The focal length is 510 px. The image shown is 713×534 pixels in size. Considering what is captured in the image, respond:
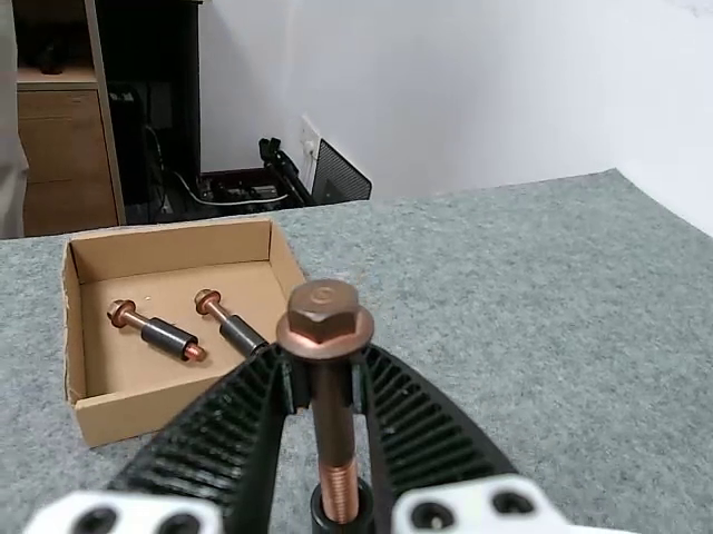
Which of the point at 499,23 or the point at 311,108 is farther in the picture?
the point at 311,108

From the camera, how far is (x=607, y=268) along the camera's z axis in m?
0.50

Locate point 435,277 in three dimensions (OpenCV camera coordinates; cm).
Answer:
(8.7, 1.5, 47.3)

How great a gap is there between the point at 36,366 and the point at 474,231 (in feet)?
1.36

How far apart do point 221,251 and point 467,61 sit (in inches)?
24.02

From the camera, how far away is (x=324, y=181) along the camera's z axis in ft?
4.45

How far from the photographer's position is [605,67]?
0.64 metres

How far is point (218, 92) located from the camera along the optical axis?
4.789 feet

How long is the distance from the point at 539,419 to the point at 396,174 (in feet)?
2.60

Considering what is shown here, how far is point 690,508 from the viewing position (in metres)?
0.30

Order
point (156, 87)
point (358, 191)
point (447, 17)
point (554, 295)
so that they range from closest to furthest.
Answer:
1. point (554, 295)
2. point (447, 17)
3. point (358, 191)
4. point (156, 87)

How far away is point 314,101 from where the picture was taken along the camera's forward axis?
134.8 centimetres

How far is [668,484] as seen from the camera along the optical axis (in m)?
0.31

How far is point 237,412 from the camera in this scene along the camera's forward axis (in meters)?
0.10

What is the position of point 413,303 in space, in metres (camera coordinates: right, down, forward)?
(0.062, 0.036, 0.440)

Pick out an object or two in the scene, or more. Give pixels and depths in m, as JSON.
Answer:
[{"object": "copper bolt", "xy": [325, 379], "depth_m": 0.123}]

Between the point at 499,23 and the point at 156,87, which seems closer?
the point at 499,23

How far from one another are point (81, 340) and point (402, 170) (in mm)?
802
